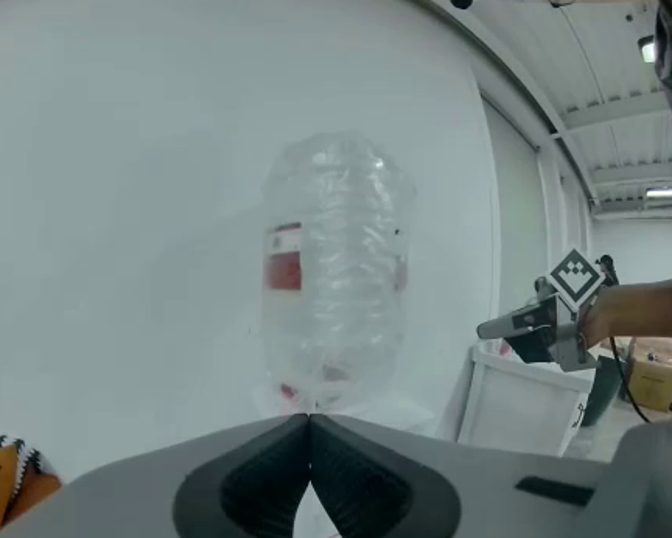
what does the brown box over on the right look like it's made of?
cardboard
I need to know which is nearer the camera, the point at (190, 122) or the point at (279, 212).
The point at (279, 212).
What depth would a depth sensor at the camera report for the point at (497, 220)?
About 1.088 m.
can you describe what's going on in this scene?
a gripper is at the bottom of the view, with a see-through wrapped package showing red and white patches just past its fingers. on the right, someone's arm reaches in by another handheld device with a black and white square marker on it. behind that there's a white bin-like container, a cardboard box and a white ceiling with lights.
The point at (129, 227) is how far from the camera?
About 0.410 m.
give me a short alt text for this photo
a gripper's dark fingers point at a clear, crinkly plastic package in front of a plain white surface.
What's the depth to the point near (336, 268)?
About 0.325 m.
